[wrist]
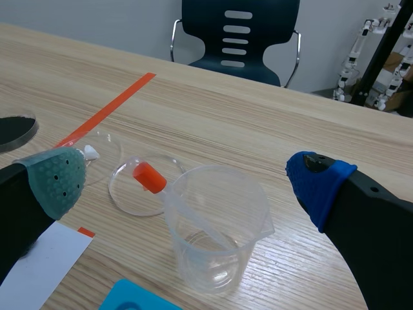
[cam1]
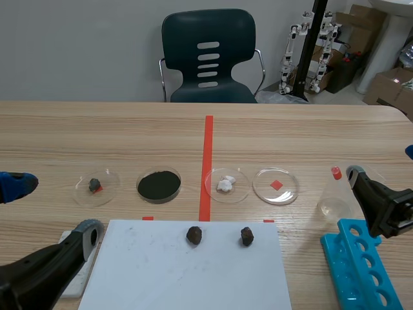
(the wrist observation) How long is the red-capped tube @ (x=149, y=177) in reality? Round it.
2cm
